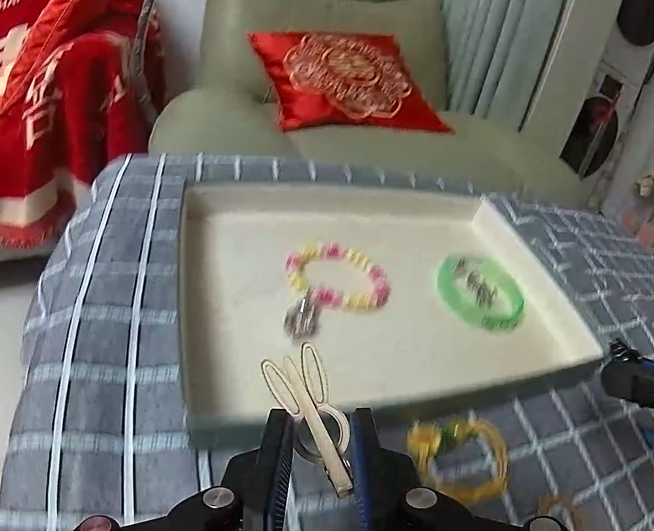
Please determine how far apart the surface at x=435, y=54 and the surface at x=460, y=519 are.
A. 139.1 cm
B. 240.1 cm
A
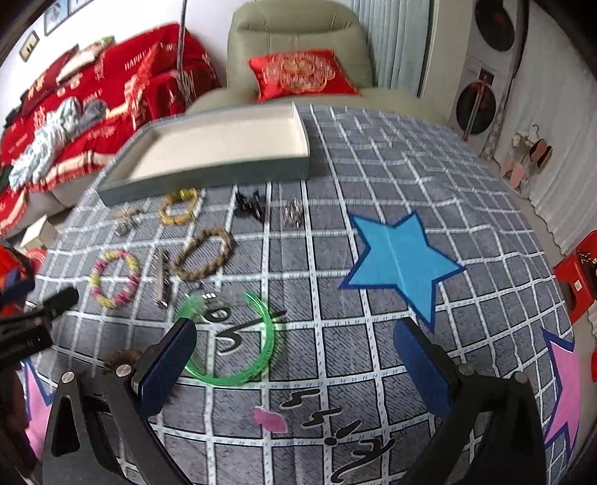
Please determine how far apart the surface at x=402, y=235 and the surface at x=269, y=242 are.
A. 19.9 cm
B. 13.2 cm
B
